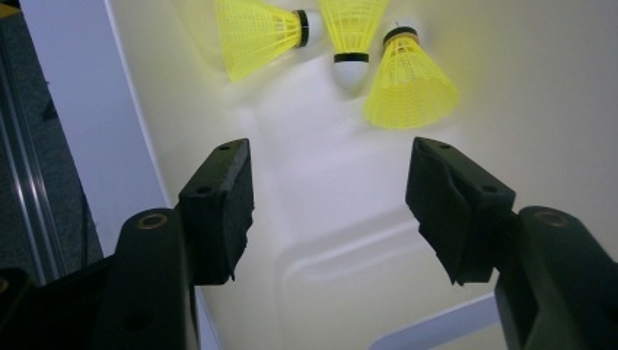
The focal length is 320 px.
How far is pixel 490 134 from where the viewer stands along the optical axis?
22.1cm

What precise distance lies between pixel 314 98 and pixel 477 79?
0.119 m

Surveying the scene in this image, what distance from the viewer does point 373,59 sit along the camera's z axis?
252 mm

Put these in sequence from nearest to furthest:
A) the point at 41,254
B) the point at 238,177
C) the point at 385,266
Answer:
the point at 238,177, the point at 385,266, the point at 41,254

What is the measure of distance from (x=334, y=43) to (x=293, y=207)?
130 mm

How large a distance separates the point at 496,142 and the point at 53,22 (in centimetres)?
36.2

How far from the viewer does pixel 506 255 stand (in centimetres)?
7.4

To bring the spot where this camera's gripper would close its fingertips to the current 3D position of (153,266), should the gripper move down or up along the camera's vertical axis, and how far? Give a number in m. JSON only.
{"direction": "down", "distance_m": 0.022}

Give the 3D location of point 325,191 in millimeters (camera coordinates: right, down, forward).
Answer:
(13, 13, 252)

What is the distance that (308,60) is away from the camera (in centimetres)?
25.9

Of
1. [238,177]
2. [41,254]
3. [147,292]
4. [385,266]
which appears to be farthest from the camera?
[41,254]

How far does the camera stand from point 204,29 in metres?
0.258

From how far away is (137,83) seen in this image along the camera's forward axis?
10.24 inches

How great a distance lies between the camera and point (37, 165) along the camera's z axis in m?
0.911

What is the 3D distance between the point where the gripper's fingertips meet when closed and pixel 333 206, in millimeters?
148

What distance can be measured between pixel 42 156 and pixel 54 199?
0.129 meters

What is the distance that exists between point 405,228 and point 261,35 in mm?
180

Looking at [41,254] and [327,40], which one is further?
[41,254]

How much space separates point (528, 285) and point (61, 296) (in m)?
0.097

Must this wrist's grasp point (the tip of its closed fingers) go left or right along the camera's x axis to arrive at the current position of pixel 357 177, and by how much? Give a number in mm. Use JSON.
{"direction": "right", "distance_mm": 34}

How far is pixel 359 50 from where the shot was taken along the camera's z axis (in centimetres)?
23.0

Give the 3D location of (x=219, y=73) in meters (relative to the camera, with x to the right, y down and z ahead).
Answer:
(-0.073, -0.083, 0.258)

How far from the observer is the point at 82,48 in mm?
262

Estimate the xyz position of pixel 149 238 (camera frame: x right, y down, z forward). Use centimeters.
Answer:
(-3.5, 1.4, 6.9)

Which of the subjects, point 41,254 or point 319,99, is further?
point 41,254

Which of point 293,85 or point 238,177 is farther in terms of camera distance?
point 293,85

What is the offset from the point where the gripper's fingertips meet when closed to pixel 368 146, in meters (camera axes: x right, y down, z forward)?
(0.043, -0.018, 0.146)
